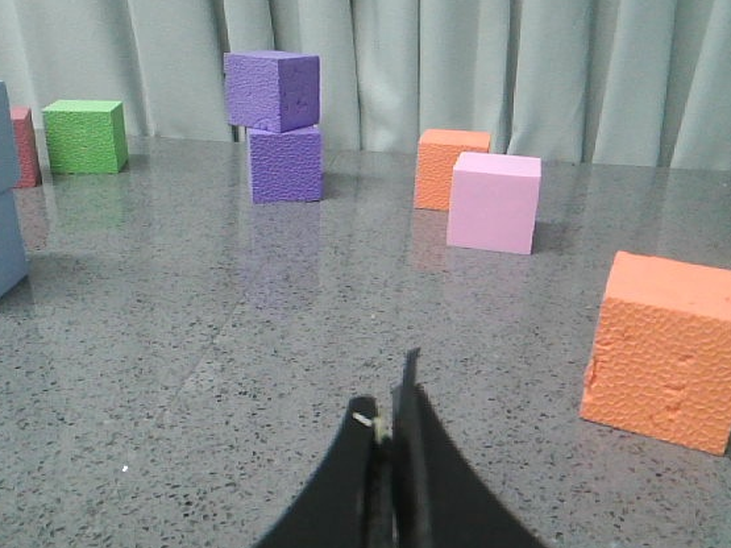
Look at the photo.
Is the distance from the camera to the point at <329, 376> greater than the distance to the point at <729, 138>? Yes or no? no
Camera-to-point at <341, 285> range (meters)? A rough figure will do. 0.41 metres
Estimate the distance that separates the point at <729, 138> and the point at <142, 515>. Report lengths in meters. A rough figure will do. 0.73 metres
